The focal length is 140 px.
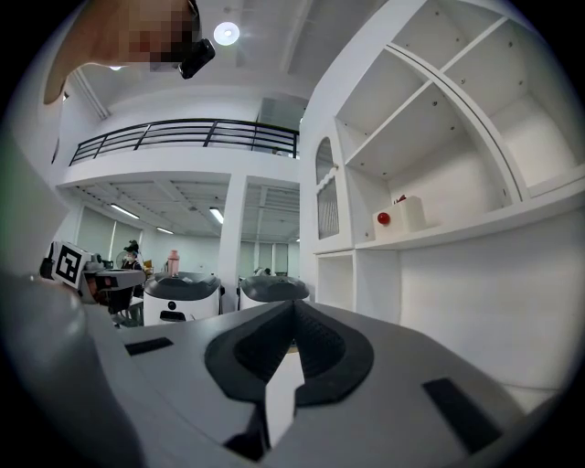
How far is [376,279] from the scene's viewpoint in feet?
1.352

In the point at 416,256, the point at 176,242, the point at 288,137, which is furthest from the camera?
the point at 176,242

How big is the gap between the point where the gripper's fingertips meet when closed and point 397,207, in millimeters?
338

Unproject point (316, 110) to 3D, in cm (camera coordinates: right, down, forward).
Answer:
(29.9, -162.1, 145.0)

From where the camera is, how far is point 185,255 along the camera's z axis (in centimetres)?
518.7

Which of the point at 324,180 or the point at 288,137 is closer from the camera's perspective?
the point at 324,180

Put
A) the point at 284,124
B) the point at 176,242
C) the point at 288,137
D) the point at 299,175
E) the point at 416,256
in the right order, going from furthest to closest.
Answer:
the point at 176,242, the point at 284,124, the point at 288,137, the point at 299,175, the point at 416,256

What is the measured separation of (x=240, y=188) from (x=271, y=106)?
324.3 centimetres

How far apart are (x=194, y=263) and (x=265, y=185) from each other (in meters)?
5.567

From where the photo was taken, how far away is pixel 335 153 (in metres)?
0.522

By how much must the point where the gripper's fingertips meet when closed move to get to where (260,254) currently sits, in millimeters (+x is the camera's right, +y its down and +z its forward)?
(-1572, 960, 6148)

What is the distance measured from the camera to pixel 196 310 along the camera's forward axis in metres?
0.684

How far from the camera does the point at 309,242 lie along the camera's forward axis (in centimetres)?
143.4

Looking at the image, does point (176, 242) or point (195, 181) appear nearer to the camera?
point (195, 181)

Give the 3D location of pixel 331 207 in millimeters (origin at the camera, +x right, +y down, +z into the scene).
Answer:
(152, -102, 546)

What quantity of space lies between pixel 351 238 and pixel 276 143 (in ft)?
8.267

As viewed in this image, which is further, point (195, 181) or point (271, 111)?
point (271, 111)

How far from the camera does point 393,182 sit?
510 millimetres

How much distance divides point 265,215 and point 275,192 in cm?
115.9

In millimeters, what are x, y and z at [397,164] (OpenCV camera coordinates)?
(402, -265, 431)

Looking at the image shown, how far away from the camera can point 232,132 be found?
80.13 inches

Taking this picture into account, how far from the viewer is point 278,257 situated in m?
6.415

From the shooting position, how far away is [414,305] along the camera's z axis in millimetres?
384

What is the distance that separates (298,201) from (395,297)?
2.763 m

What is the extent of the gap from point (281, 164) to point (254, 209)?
153.8 cm

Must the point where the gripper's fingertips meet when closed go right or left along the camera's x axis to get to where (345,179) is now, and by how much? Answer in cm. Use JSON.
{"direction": "right", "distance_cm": 19.0}

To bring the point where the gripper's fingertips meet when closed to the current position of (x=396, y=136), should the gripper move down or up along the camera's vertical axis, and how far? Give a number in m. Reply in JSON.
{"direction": "up", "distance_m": 0.348}
